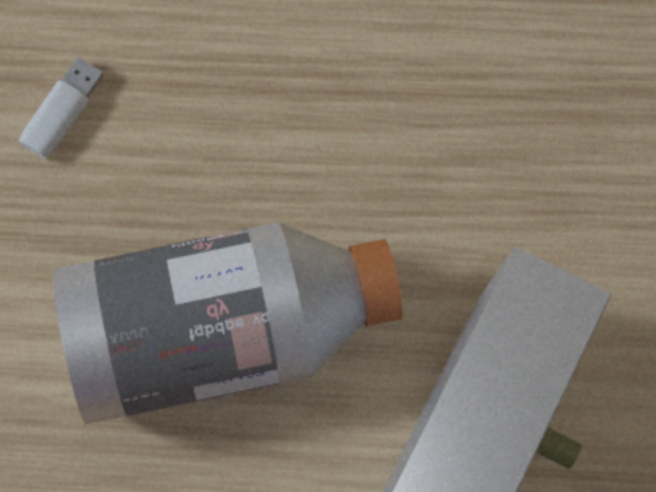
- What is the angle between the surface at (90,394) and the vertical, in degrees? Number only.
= 41
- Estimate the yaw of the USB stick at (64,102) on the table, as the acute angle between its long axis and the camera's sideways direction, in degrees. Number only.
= 58
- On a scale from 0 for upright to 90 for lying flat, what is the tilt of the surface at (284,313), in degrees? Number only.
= 71
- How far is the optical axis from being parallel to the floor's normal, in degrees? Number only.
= 14
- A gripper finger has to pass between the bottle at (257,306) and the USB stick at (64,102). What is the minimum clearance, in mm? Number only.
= 54
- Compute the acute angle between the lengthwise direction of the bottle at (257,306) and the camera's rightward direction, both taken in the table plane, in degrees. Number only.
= 13
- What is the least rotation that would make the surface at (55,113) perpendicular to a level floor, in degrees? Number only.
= 89
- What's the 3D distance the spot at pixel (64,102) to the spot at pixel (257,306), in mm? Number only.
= 127
